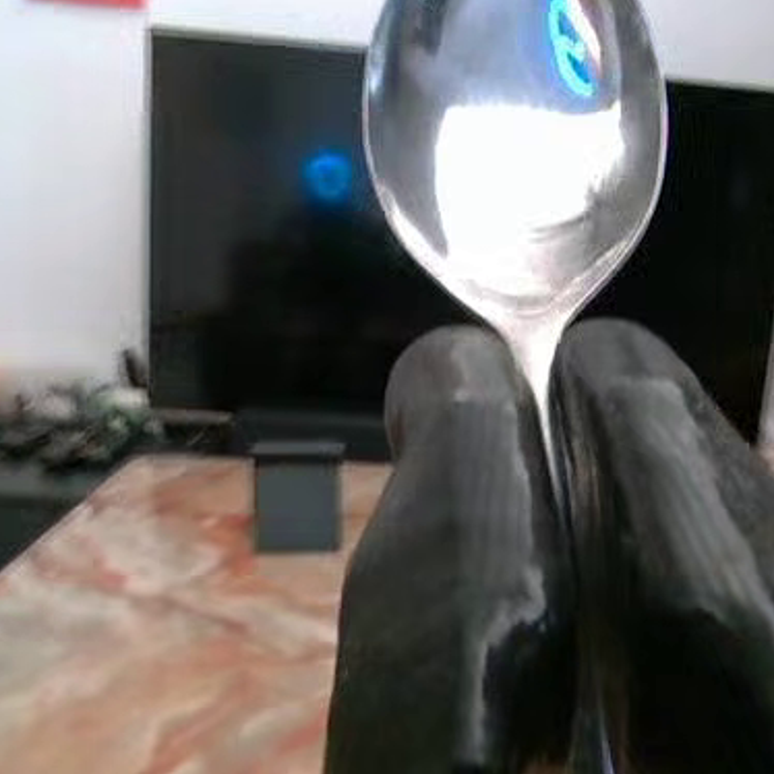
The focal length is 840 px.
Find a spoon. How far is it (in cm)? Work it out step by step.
Pixel: (514, 79)
Edge pixels: (381, 204), (652, 204)
Size in pixels = 652 − 381 = 271 px
True size ≈ 3.5 cm
Distance from the camera = focal length × true size ÷ size in pixels = 840 × 3.5 ÷ 271 = 10.8 cm
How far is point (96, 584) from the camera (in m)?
0.57
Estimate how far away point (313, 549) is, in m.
0.65
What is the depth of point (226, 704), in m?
0.44
